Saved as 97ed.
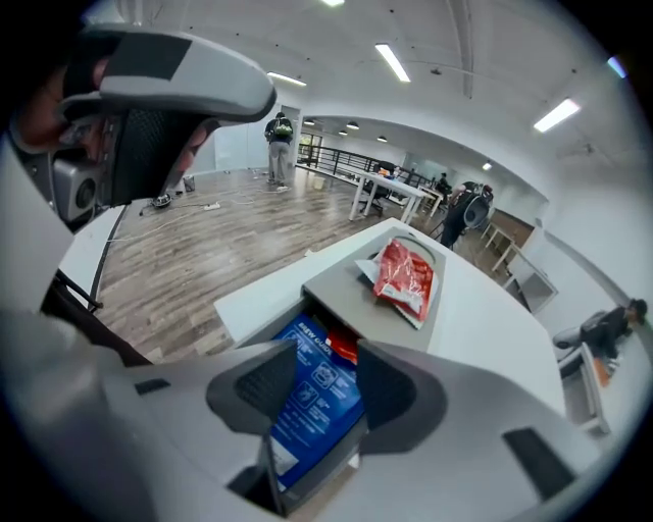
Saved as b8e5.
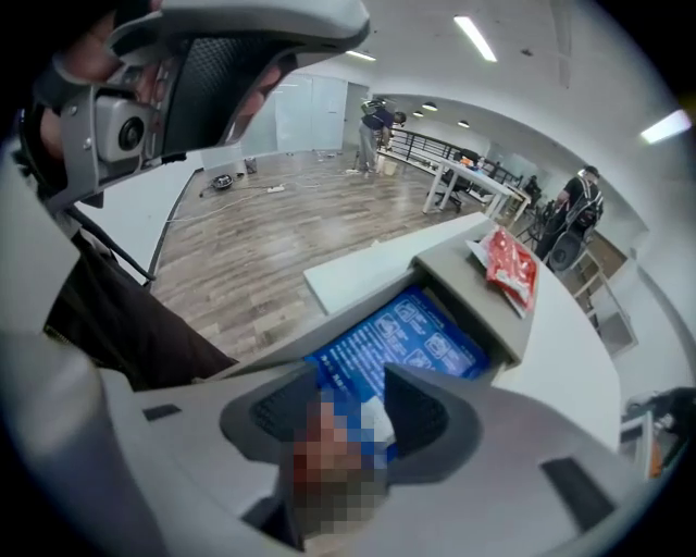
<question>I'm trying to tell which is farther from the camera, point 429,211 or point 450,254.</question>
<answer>point 429,211</answer>
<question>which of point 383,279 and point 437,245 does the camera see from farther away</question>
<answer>point 383,279</answer>
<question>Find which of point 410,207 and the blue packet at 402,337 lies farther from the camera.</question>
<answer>point 410,207</answer>
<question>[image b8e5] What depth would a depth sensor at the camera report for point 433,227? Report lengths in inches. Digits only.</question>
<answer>11.9</answer>
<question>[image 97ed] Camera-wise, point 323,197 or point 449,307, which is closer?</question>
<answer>point 449,307</answer>
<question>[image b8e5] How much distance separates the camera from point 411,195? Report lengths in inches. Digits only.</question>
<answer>95.2</answer>
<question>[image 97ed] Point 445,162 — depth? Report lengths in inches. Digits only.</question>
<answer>148.3</answer>
